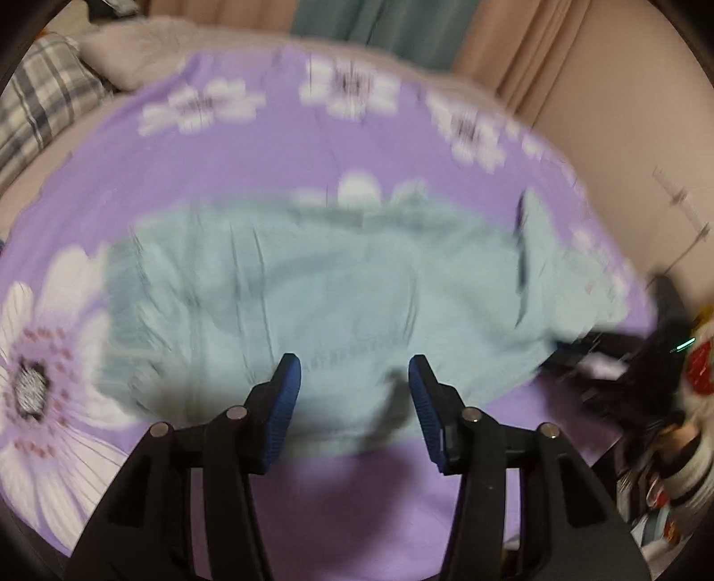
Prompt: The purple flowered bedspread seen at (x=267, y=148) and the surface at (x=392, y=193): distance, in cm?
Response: They're about 16.4 cm apart.

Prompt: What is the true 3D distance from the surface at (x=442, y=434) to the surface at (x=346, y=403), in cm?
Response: approx 7.6 cm

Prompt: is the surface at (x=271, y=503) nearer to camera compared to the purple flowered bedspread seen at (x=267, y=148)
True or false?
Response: true

